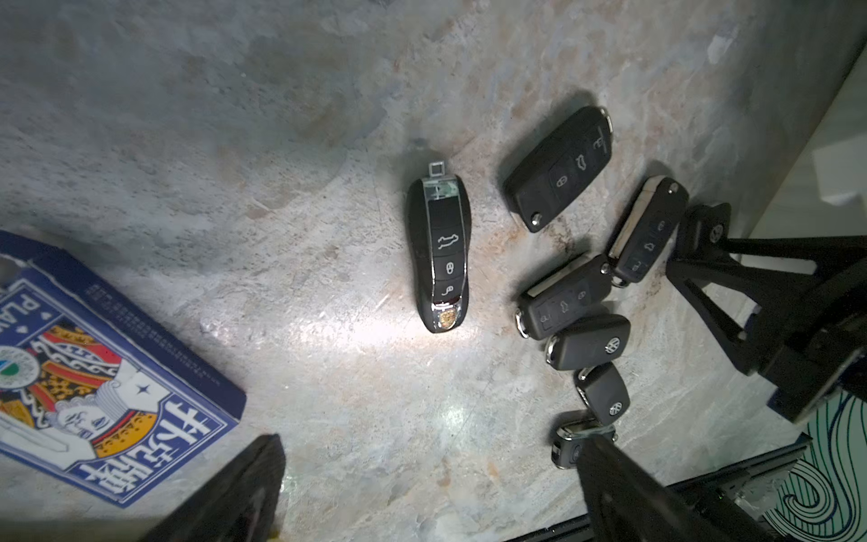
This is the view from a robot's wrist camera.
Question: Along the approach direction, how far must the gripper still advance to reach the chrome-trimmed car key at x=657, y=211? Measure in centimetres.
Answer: 12.0 cm

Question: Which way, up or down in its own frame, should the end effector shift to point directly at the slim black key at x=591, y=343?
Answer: Down

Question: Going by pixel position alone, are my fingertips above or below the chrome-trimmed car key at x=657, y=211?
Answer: Below

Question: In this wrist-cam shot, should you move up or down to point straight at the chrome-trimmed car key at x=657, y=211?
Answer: Up

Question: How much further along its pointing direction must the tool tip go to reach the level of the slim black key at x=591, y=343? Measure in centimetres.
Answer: 10.2 cm

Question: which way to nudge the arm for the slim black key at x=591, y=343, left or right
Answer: Right

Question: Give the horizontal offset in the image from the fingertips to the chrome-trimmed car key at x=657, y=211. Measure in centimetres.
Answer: 14.1 cm right

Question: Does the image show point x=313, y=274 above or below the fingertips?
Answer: Above

